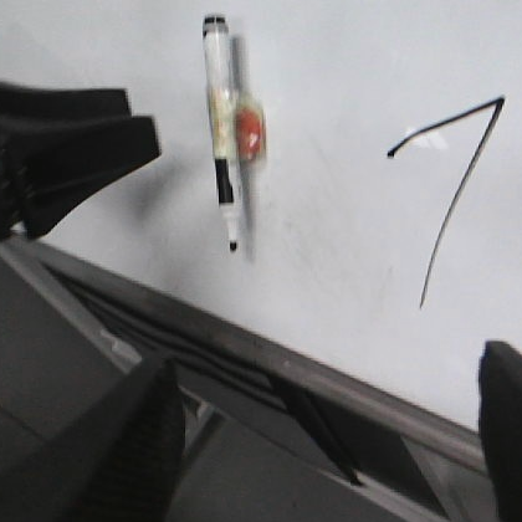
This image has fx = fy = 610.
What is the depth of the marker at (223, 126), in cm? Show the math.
Real size ≈ 14.0 cm
Endpoints: (215, 15), (232, 250)
Apparent size = √((232 − 215)² + (250 − 15)²) = 236 px
Distance = focal length × real size ÷ apparent size = 610 × 14.0 ÷ 236 = 36.2 cm
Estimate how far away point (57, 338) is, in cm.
114.8
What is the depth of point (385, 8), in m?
0.308
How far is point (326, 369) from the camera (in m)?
0.367
